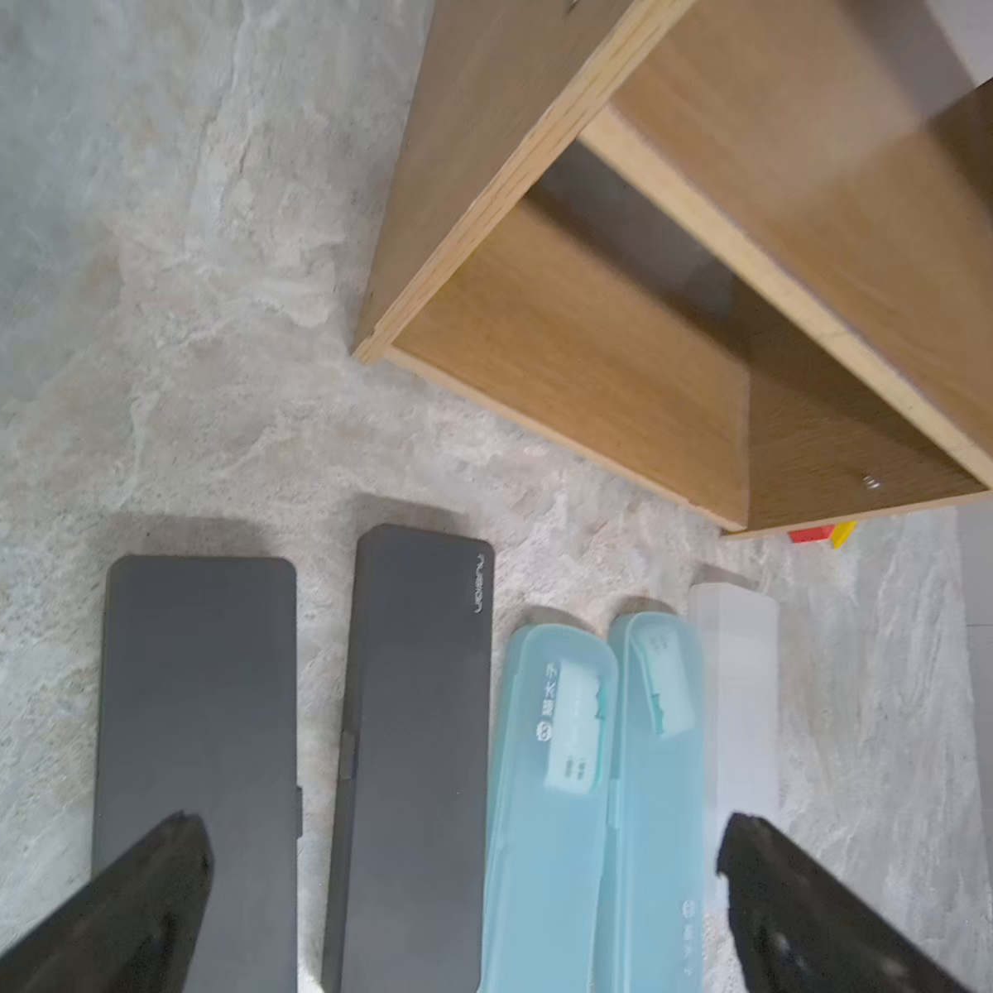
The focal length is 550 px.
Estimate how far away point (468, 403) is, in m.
0.322
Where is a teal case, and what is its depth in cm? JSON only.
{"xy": [652, 884], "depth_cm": 32.3}
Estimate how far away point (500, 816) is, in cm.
28.0
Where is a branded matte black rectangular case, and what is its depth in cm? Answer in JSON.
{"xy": [404, 918], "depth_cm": 23.8}
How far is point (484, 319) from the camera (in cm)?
30.8
